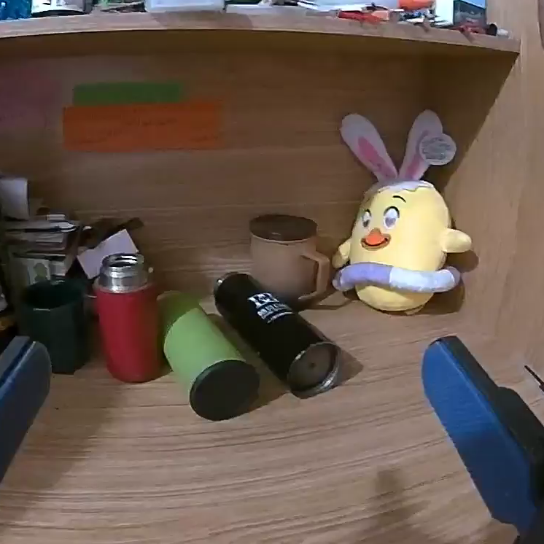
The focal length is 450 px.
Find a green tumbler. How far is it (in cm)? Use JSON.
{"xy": [208, 355], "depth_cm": 38.1}
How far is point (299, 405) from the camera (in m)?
0.40
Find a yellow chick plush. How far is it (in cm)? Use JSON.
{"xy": [398, 253], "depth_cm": 53.3}
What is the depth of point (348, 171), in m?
0.65
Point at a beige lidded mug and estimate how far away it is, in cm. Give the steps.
Position in the image: (286, 257)
Endpoints: (251, 262), (330, 260)
Span in the image = sqrt((330 - 251)^2 + (262 - 260)^2) = 79 px
Physical span: about 10.3 cm
Distance from the camera = focal length * physical span / span in the image = 450 * 10.3 / 79 = 58.7 cm
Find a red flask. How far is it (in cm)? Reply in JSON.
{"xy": [126, 319], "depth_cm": 41.1}
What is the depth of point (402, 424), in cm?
36.4
